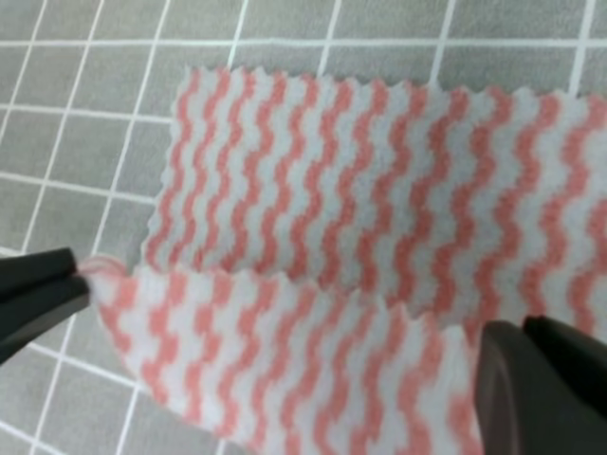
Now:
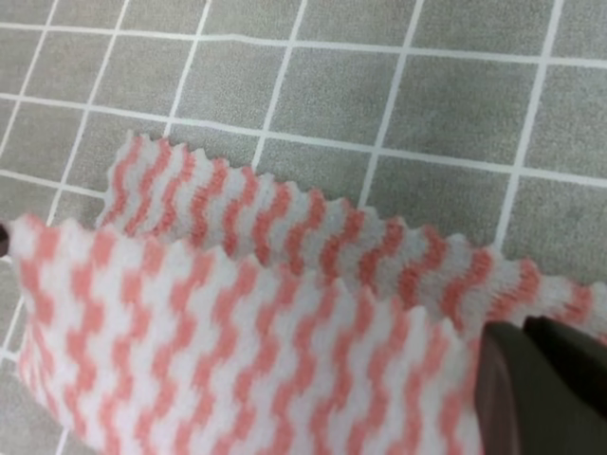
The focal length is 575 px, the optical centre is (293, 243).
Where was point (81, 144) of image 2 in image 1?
[150, 76]
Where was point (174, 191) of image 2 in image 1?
[243, 105]
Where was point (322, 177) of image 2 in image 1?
[389, 74]
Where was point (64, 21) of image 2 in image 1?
out of view
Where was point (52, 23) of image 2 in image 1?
out of view
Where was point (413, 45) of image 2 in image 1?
out of view
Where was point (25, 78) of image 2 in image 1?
[92, 24]
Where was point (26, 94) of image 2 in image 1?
[94, 39]
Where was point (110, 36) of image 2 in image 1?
out of view
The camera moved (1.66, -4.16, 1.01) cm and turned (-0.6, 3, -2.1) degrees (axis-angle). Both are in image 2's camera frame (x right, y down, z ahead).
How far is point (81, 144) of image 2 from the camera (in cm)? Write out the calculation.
Same point in image 1: (150, 76)
Lens distortion: small
Corrected for the turn = (150, 76) rotated by (0.6, -3, 2.1) degrees = (124, 61)
Parallax in y = 61 - 144 = -83 px
Pixels from centre = 61 - 243 = -182 px
Depth = (focal length * move down - pixels from centre * move ahead) / parallax = (575 * (-4.16) - (-182) * 1.01) / (-83) = (-2392 - (-183.82)) / (-83) = -2208.18 / (-83) = 26.6 cm
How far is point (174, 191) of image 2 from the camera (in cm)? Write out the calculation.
Same point in image 1: (243, 105)
Lens distortion: small
Corrected for the turn = (243, 105) rotated by (0.6, -3, 2.1) degrees = (218, 95)
Parallax in y = 95 - 191 = -96 px
Pixels from centre = 95 - 243 = -148 px
Depth = (focal length * move down - pixels from centre * move ahead) / parallax = (575 * (-4.16) - (-148) * 1.01) / (-96) = (-2392 - (-149.48)) / (-96) = -2242.52 / (-96) = 23.4 cm
